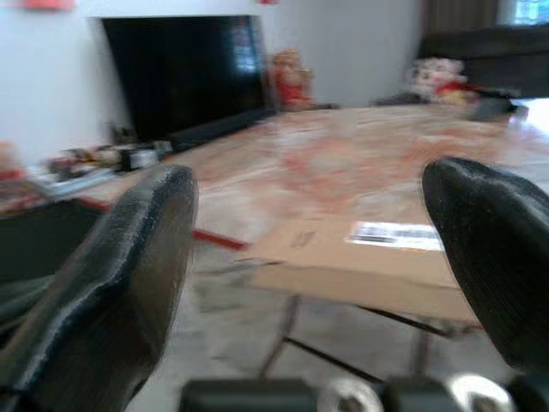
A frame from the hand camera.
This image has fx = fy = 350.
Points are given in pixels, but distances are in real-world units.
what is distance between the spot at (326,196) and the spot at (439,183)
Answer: about 41.3 cm
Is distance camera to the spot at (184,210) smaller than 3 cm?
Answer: no
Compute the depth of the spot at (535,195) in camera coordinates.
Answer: about 6.6 cm
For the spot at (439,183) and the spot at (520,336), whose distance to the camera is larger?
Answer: the spot at (439,183)
